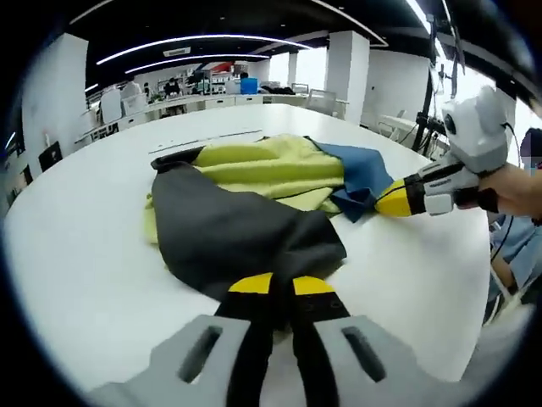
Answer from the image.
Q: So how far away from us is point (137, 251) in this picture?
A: Around 12.1cm
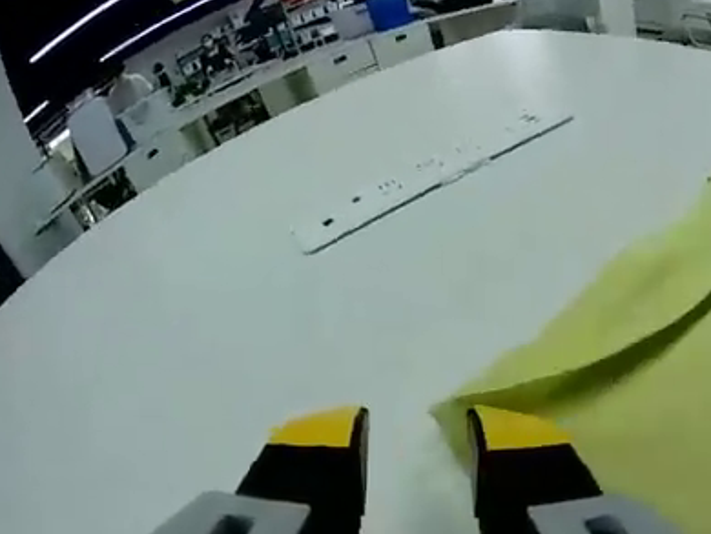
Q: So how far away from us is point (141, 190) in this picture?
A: Around 184.9cm
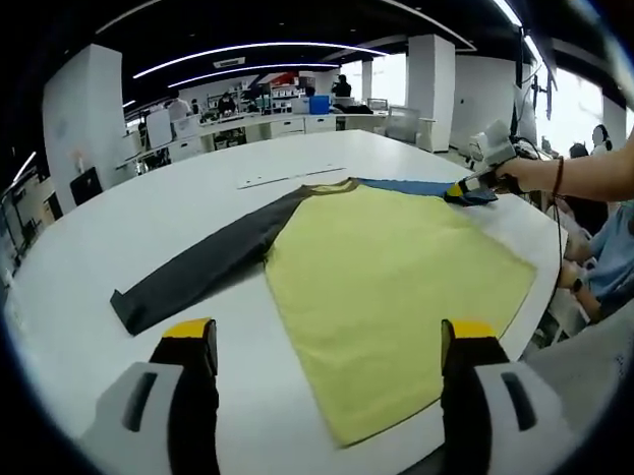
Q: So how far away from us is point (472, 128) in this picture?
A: Around 323.6cm
